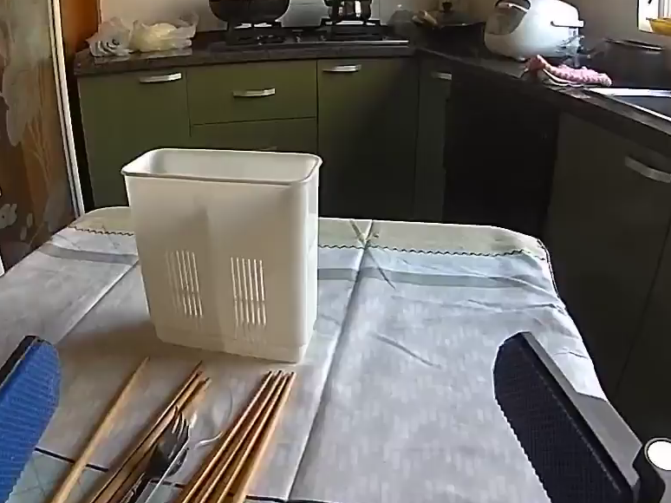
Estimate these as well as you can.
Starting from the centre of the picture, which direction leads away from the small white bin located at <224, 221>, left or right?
right
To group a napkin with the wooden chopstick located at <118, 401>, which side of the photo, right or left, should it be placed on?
left
